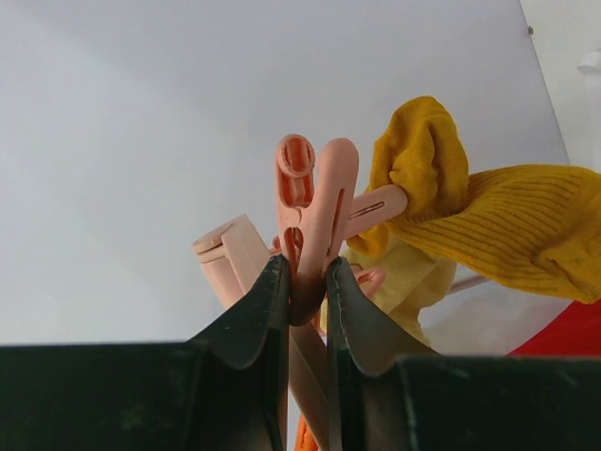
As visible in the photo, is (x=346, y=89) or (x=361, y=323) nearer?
(x=361, y=323)

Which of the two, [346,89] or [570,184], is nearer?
[570,184]

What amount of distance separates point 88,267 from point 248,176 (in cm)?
22.1

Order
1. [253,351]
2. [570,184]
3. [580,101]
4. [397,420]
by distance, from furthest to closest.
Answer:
[580,101] → [570,184] → [253,351] → [397,420]

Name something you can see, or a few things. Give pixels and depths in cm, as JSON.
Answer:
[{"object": "ribbed mustard-yellow sock", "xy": [490, 222], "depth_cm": 18.5}]

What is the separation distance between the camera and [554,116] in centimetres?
52.4

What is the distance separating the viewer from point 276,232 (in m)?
0.53

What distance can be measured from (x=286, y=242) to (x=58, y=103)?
0.49 meters

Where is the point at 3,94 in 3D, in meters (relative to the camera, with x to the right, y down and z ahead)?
(-0.350, -0.154, 0.507)

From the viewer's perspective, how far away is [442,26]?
20.66 inches

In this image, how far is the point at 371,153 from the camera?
527 mm

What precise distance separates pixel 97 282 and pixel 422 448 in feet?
1.83

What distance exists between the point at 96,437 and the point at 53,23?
60.4cm

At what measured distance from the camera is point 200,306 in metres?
0.53

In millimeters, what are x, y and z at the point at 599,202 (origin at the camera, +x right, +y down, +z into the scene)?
(130, -10, 185)

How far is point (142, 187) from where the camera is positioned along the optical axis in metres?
0.52

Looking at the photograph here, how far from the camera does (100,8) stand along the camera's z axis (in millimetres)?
507

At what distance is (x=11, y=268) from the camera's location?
1.711ft
